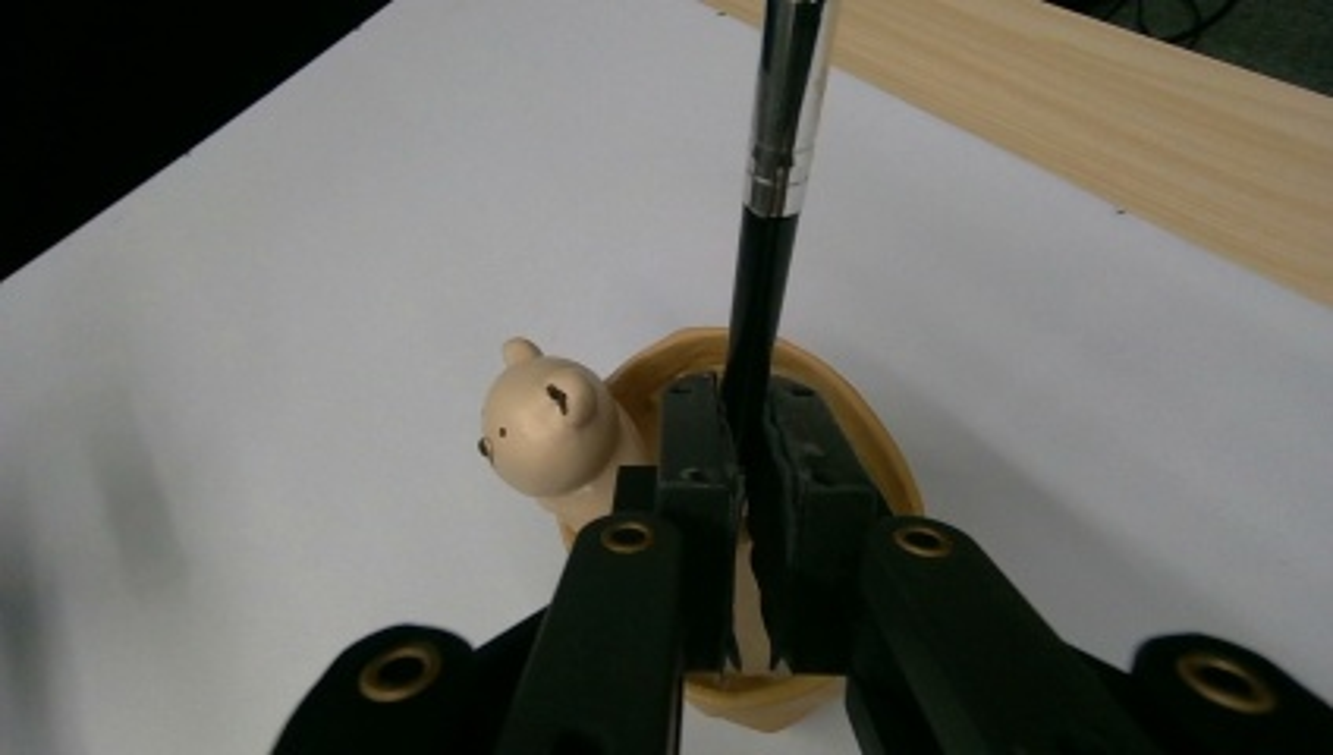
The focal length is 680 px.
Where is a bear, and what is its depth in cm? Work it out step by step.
Position in the image: (558, 445)
Endpoints: (507, 483), (599, 379)
Size in pixels = sqrt((599 - 507)**2 + (483 - 379)**2) = 139 px
True size ~ 2.6 cm
Distance from the camera = focal length * true size / size in pixels = 680 * 2.6 / 139 = 12.7 cm
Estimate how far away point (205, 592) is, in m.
0.247
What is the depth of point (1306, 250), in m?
0.225
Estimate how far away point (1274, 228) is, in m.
0.231
